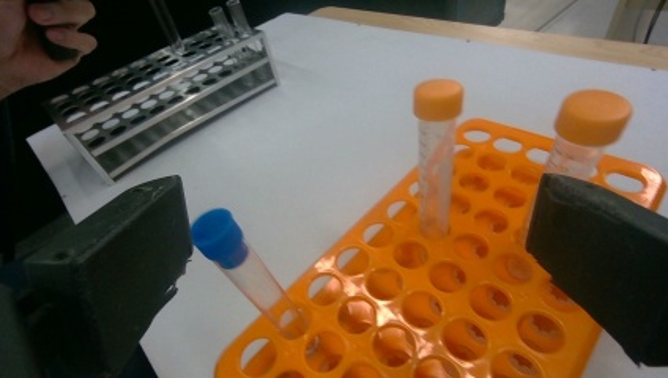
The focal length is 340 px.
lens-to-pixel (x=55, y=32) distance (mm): 325
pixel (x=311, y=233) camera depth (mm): 272
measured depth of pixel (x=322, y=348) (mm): 161
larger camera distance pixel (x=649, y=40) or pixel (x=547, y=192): pixel (x=649, y=40)
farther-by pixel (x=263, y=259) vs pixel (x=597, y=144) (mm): 144
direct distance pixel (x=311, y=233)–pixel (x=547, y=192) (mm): 210
